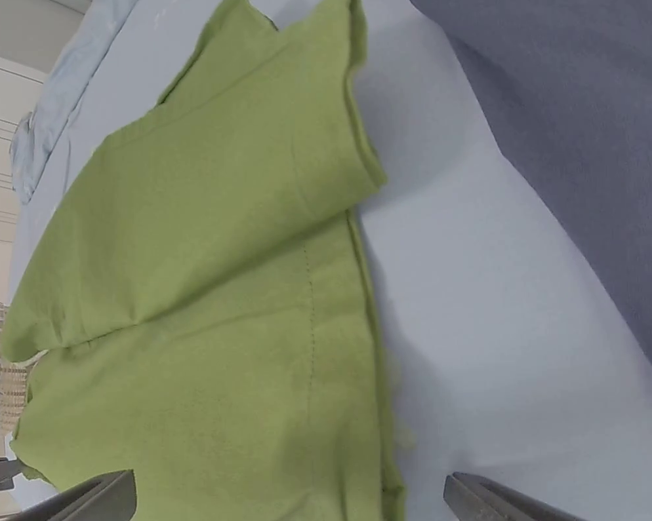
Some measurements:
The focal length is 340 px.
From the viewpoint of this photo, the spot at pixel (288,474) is 9.8 cm away.
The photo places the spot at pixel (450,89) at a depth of 11.2 cm.
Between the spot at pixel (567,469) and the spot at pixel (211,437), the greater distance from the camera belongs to the spot at pixel (211,437).
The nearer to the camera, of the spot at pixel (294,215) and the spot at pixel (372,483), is the spot at pixel (372,483).
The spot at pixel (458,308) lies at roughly 9.6 cm from the camera.
